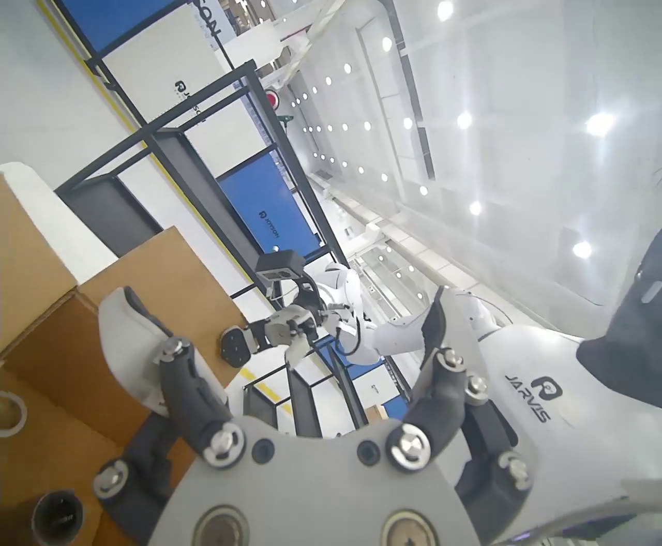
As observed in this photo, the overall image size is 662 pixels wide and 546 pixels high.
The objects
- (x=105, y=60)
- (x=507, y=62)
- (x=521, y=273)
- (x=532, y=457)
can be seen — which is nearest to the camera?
(x=532, y=457)

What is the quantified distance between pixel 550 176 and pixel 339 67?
175.54 inches

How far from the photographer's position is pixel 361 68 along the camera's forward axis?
463.1 cm

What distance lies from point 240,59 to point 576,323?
7.003 metres

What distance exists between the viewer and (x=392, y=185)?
235.89 inches

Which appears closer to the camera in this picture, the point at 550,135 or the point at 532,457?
the point at 532,457

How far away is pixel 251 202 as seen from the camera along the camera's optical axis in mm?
2932

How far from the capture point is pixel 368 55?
438.0 cm

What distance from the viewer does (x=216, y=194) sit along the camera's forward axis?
1002 millimetres

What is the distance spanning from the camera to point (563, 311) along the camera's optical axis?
4053mm

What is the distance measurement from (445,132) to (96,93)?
4890mm

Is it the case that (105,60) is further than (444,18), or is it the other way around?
(444,18)

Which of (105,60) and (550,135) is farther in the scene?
(550,135)

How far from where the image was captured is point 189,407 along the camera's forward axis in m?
0.066

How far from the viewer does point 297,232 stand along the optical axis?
10.655 feet

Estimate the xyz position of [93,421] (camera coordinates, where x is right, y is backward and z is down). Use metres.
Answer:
(-0.299, -0.309, 0.193)

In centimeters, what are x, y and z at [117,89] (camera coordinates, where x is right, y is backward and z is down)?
(-180.9, -208.1, -171.1)

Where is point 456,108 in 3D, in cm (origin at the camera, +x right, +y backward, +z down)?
(229.8, -389.5, -277.3)

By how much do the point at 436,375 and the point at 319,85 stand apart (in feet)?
23.788

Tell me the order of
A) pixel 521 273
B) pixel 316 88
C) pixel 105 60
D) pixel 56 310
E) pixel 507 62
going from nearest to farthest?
1. pixel 56 310
2. pixel 105 60
3. pixel 507 62
4. pixel 521 273
5. pixel 316 88

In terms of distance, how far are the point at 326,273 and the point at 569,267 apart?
5.349 metres

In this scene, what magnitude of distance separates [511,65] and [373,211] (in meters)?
4.001

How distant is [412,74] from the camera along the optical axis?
406.8cm
